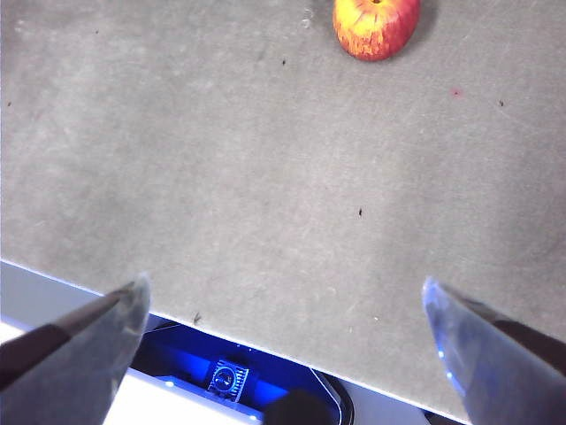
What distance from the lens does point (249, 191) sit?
35.5 cm

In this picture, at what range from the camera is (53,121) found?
412 millimetres

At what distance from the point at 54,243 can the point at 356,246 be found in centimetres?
27.9

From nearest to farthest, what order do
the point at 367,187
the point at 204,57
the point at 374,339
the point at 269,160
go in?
the point at 374,339
the point at 367,187
the point at 269,160
the point at 204,57

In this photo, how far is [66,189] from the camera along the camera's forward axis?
0.388 metres

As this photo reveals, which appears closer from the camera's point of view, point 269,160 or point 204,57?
point 269,160

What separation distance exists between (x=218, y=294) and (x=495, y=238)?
225 millimetres

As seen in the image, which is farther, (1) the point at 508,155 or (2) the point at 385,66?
(2) the point at 385,66

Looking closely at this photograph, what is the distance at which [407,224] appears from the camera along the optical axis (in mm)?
323

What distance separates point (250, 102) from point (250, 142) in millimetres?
41

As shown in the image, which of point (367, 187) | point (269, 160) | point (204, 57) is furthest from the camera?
point (204, 57)

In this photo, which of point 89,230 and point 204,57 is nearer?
point 89,230

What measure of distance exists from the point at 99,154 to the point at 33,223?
9.0 centimetres

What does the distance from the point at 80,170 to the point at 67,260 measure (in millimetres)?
88

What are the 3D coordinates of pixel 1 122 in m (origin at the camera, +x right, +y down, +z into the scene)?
(-0.307, -0.094, 0.424)

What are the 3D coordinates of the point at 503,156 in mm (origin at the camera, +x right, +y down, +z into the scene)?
(172, -44, 323)

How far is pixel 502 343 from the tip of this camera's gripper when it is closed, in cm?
7.1

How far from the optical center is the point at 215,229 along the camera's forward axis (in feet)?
1.151

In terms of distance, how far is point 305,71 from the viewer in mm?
377

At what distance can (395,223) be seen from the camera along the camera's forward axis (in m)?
0.325

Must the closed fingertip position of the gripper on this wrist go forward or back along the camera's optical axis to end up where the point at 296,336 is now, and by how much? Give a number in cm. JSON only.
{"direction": "forward", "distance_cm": 18.0}

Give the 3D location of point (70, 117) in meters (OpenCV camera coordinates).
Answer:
(-0.224, -0.096, 0.409)

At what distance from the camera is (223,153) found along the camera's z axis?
36.9cm

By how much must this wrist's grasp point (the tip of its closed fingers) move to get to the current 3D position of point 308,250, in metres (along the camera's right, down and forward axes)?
(0.015, 0.007, 0.198)

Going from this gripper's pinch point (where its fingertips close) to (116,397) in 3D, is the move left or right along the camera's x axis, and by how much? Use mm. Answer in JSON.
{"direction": "left", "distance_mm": 23}

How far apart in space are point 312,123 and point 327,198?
0.073 m

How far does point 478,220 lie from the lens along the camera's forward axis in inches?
12.34
